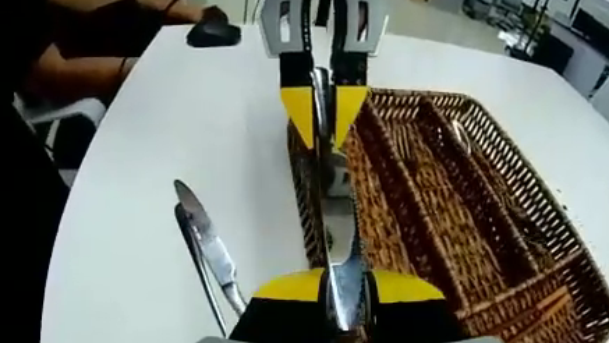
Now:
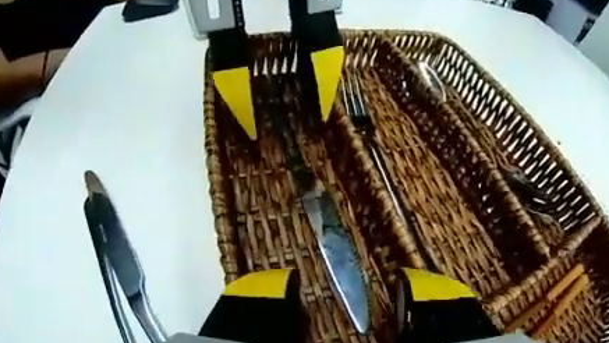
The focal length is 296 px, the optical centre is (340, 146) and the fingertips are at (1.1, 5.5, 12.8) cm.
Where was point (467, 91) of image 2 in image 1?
[487, 145]
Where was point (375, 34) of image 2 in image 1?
[420, 94]
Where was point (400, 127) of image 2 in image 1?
[434, 171]
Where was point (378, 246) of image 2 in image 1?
[418, 256]
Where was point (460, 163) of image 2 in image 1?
[478, 202]
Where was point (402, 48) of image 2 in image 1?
[438, 106]
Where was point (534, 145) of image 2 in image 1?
[535, 191]
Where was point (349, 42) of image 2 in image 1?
[398, 99]
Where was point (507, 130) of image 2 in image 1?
[516, 178]
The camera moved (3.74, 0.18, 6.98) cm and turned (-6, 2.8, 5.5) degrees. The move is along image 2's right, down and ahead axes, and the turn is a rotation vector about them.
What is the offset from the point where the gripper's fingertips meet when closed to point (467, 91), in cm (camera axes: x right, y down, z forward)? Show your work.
Same point in image 1: (487, 145)
Lens distortion: too large to triangulate
Depth by eye ≈ 28.4 cm
Right of the camera ≈ 13.2 cm
Down from the camera ≈ -5.7 cm
From the fingertips = (right, down, depth) - fingertips = (13.2, -5.7, 28.4) - (1.1, 5.5, 12.8) = (12.1, -11.2, 15.6) cm
Between the fingers? no
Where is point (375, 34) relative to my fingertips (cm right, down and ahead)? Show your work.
Same point in image 1: (420, 94)
Lens distortion: small
Corrected for the turn = (420, 94) rotated by (6, -2.8, -5.5) degrees = (400, 55)
Parallax in x = 400 - 375 = 25 px
Pixels from centre = 400 - 340 = 60 px
Depth = (focal length * move right - pixels from centre * move ahead) / parallax = (296 * 3.74 - 60 * 6.98) / 25 = (1107.04 - 418.8) / 25 = 688.24 / 25 = 27.5 cm
Right of the camera ≈ 3.4 cm
Down from the camera ≈ -11.1 cm
From the fingertips = (right, down, depth) - fingertips = (3.4, -11.1, 27.5) - (1.1, 5.5, 12.8) = (2.3, -16.6, 14.7) cm
Between the fingers? no
